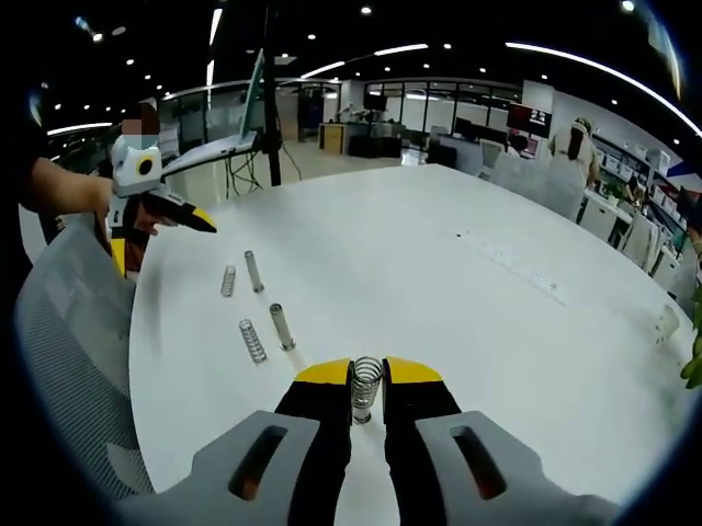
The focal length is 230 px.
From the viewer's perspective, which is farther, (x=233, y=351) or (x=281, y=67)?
(x=281, y=67)

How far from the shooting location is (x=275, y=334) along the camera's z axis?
0.232m

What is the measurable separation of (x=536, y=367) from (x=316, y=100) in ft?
21.239

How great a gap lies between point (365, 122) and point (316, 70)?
2.210 meters

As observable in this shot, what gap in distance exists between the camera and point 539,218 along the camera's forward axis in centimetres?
59.4

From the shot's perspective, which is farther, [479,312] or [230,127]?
[230,127]

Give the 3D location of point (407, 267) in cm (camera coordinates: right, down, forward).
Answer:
(7.1, 1.3, 34.4)

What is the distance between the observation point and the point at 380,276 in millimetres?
324

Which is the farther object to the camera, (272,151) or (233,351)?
(272,151)

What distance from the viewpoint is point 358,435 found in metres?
0.149

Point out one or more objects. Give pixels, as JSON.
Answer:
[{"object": "coiled wire spring", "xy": [369, 391]}]

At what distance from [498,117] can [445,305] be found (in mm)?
5464

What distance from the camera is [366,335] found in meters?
0.239

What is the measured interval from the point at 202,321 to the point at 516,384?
36.7cm

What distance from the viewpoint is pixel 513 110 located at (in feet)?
6.990

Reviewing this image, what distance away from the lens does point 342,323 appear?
25.3 centimetres

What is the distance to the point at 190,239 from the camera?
15.45 inches

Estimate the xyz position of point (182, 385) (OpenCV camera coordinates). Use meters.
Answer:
(-0.181, 0.129, 0.159)
